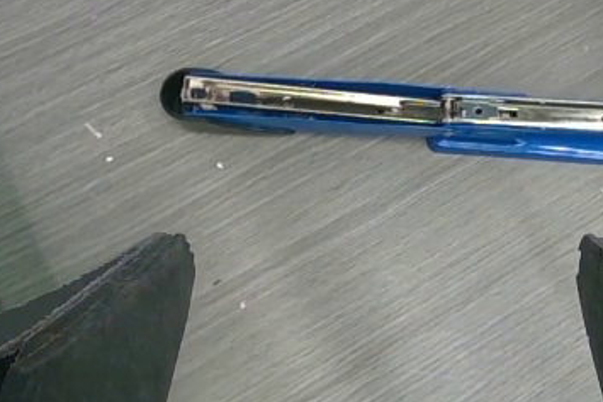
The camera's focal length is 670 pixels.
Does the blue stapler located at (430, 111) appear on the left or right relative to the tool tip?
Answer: Right.
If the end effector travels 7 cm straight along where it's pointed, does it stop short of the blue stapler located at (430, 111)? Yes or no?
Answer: Yes.
